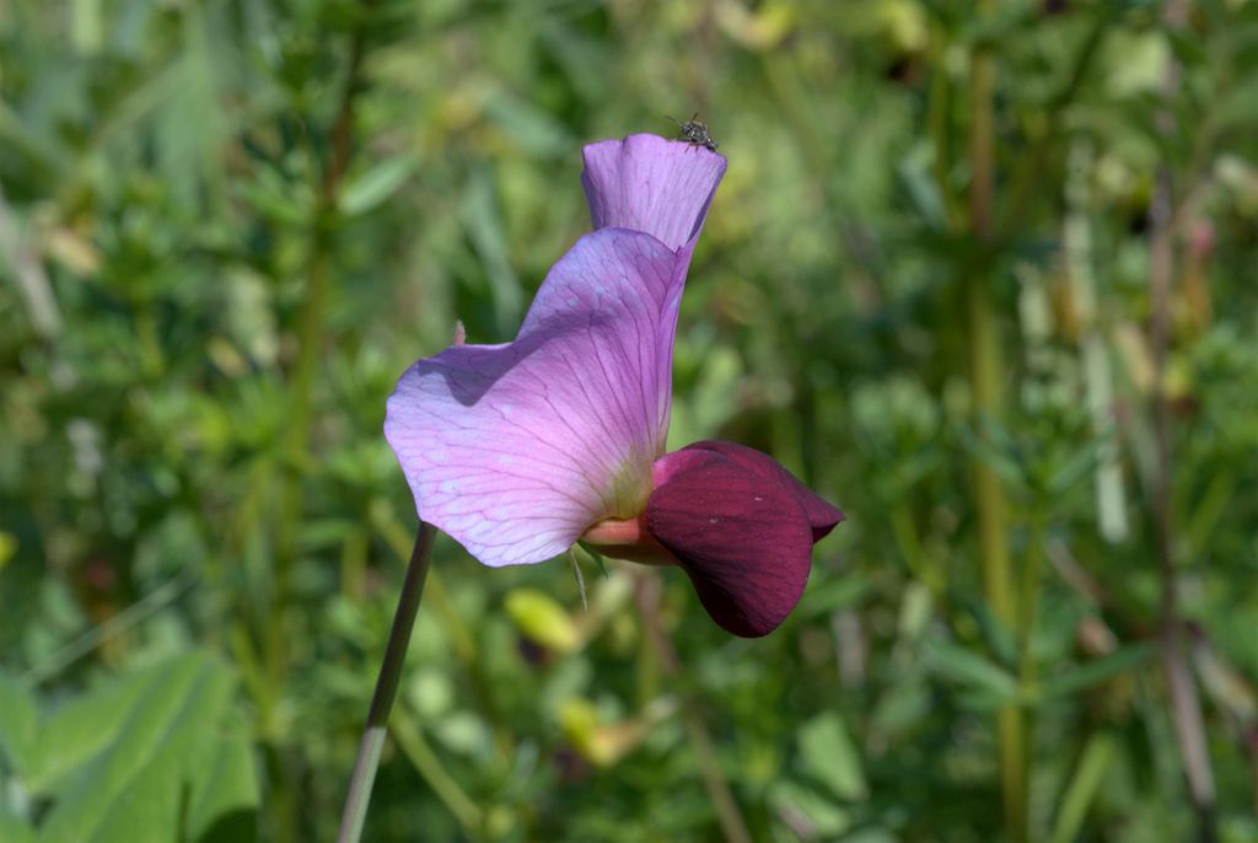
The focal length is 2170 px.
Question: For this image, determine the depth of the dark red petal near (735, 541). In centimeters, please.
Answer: 12.7

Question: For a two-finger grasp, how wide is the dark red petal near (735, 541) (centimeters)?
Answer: 1.1

